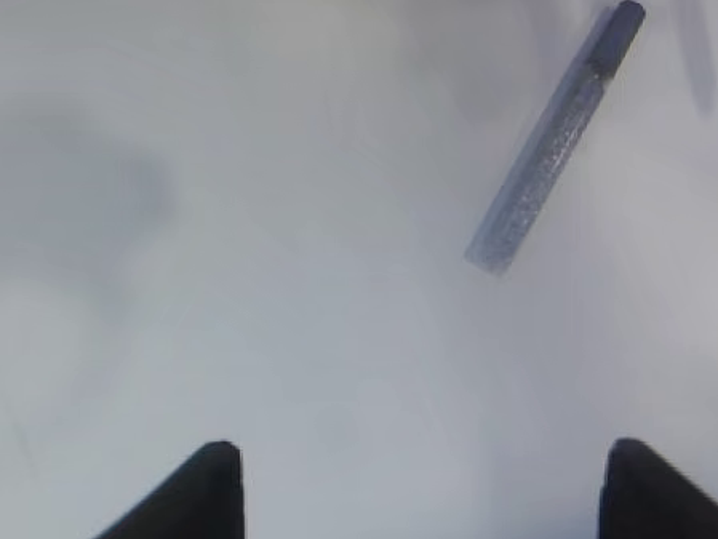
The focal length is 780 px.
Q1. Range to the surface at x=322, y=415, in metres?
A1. It's about 0.322 m away.

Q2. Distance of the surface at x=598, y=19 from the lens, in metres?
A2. Its depth is about 0.342 m.

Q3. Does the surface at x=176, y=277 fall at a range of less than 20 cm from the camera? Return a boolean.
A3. False

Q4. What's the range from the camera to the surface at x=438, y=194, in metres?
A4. Close to 0.331 m.

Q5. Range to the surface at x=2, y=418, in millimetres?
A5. 301 mm from the camera.

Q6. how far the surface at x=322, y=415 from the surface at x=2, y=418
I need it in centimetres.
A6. Approximately 11.8 cm.

